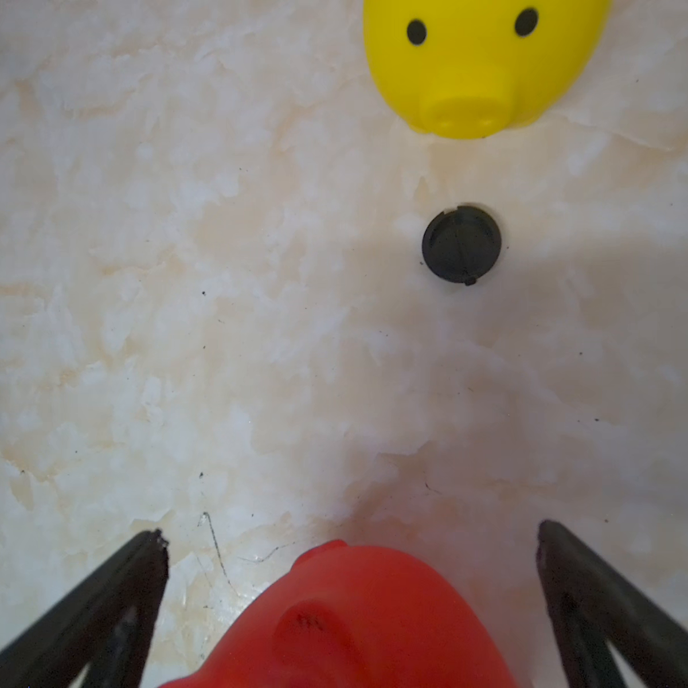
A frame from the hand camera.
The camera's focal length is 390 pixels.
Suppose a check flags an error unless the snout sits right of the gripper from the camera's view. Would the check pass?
Yes
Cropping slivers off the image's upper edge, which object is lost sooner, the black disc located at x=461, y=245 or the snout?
The snout
